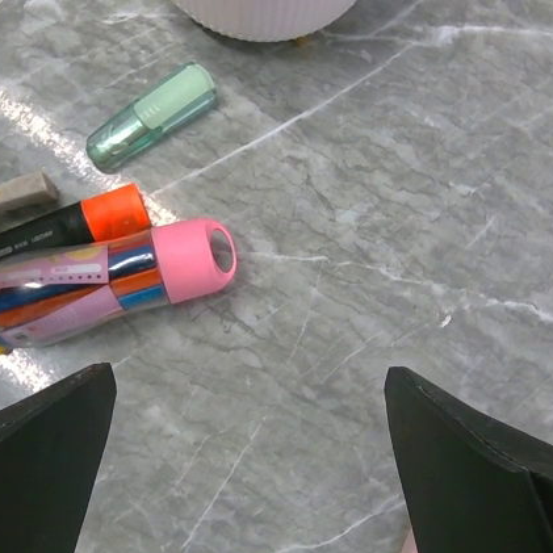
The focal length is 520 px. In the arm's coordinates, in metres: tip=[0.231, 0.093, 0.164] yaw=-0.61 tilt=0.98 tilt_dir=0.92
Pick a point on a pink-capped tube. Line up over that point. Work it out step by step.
Pink-capped tube: at (104, 281)
Going straight down, the gripper lands at: (243, 371)
Offset right in the picture ≈ -0.071 m
Offset up in the picture ≈ 0.046 m
Picture right, in the arm's axes = (cos(yaw), sin(yaw)) = (cos(-0.61), sin(-0.61)) = (0.820, -0.573)
Picture up, in the arm's axes = (-sin(yaw), cos(yaw)) = (0.573, 0.820)
Move = offset right × picture right + offset up × picture up = -0.071 × (0.820, -0.573) + 0.046 × (0.573, 0.820) = (-0.032, 0.078) m
New position = tip + move = (0.231, 0.093) + (-0.032, 0.078) = (0.199, 0.171) m
Distance to move = √((-0.032)² + 0.078²) = 0.084 m
Lined up to begin with (within 0.02 m)? 0.084 ≥ 0.02, so no
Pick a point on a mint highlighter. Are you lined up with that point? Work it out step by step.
Mint highlighter: at (151, 117)
Going straight down, the gripper lands at: (243, 371)
Offset right in the picture ≈ -0.054 m
Offset up in the picture ≈ 0.148 m
Picture right, in the arm's axes = (cos(yaw), sin(yaw)) = (cos(-0.61), sin(-0.61)) = (0.820, -0.573)
Picture up, in the arm's axes = (-sin(yaw), cos(yaw)) = (0.573, 0.820)
Move = offset right × picture right + offset up × picture up = -0.054 × (0.820, -0.573) + 0.148 × (0.573, 0.820) = (0.041, 0.152) m
New position = tip + move = (0.231, 0.093) + (0.041, 0.152) = (0.272, 0.245) m
Distance to move = √(0.041² + 0.152²) = 0.157 m
Lined up (within 0.02 m)? 0.157 ≥ 0.02, so no
